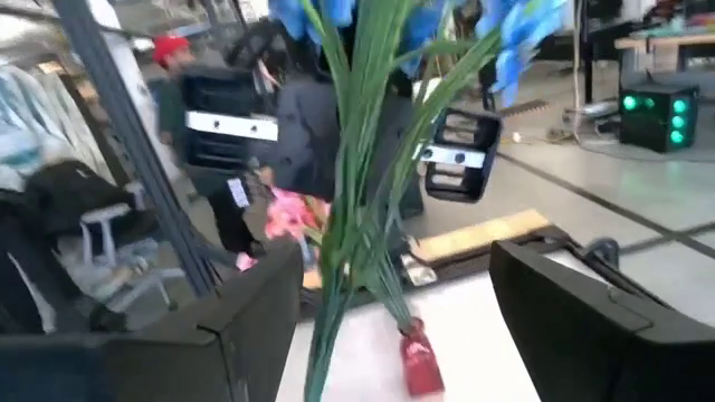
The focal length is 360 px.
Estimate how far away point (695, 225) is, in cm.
193.9
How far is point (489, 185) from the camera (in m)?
2.995
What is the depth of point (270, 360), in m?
0.084
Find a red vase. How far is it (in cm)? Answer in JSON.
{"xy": [422, 375], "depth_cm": 52.1}
